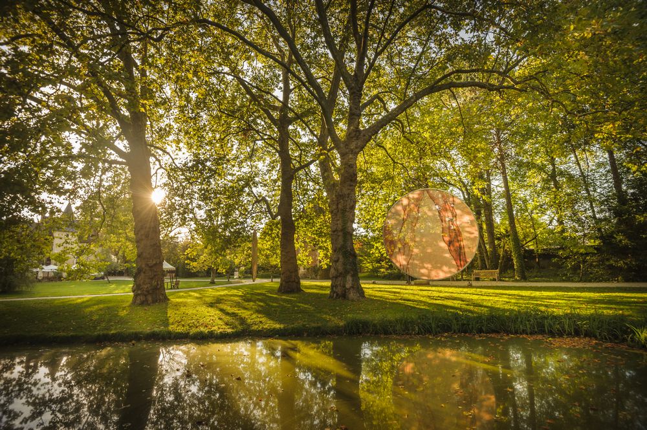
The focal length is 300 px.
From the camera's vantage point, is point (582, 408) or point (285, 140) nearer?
point (582, 408)

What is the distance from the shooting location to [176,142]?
1290 cm

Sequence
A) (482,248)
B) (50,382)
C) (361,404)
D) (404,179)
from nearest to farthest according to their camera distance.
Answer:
(361,404)
(50,382)
(404,179)
(482,248)

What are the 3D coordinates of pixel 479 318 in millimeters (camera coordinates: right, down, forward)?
(4456, 2964, 8523)

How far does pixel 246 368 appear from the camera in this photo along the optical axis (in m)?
5.72

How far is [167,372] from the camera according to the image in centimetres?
559

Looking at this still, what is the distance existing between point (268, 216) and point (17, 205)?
35.9 ft

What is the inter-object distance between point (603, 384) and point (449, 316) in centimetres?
401

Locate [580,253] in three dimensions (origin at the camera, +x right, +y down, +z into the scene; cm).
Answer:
(1810, 269, 2095)

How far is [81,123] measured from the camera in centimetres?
579

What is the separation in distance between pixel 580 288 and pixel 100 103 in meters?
21.8

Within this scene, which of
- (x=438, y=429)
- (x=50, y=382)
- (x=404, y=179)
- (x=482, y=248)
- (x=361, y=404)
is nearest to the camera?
(x=438, y=429)

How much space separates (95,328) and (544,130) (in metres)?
19.6

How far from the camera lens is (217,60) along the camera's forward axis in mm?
11156

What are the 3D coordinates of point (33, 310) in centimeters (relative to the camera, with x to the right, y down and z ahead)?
(-1118, 369, 1147)

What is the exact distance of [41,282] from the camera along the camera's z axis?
3347cm

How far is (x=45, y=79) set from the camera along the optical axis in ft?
16.1

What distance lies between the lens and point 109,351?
23.8 ft

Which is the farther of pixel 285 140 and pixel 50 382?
pixel 285 140

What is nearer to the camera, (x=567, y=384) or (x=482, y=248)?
(x=567, y=384)

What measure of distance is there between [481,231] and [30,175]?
31651 millimetres

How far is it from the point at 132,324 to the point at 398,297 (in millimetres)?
10200

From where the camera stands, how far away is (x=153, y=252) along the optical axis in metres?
12.8
